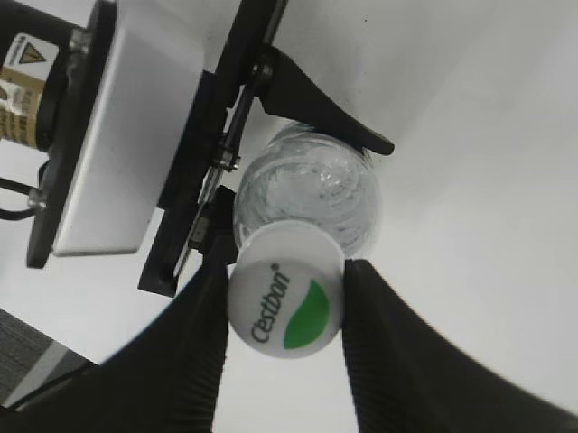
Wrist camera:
**Question:** Tell me the distance from the viewpoint to the white cap at column 286, row 302. [centimetres]
**Answer:** 11.6 centimetres

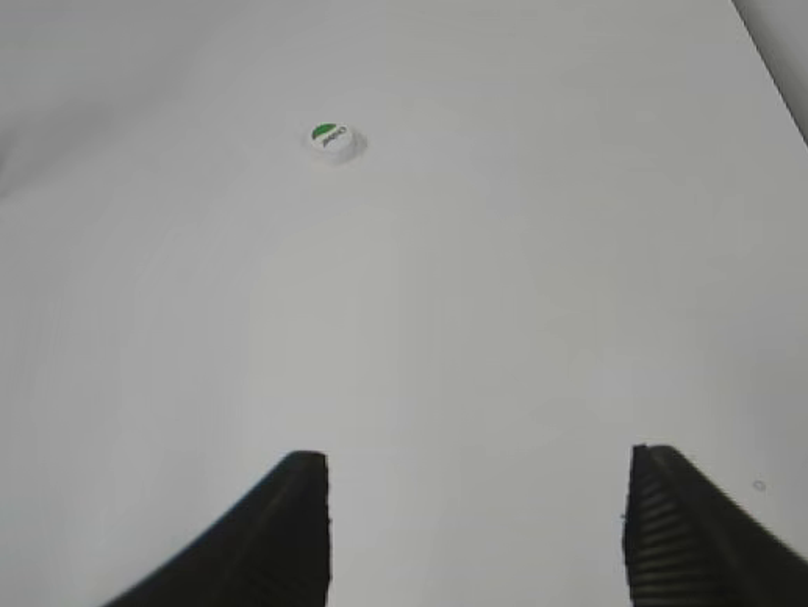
**Question:** Tell me the distance from the viewpoint to the cap at column 332, row 140. [centimetres]
**Answer:** 51.0 centimetres

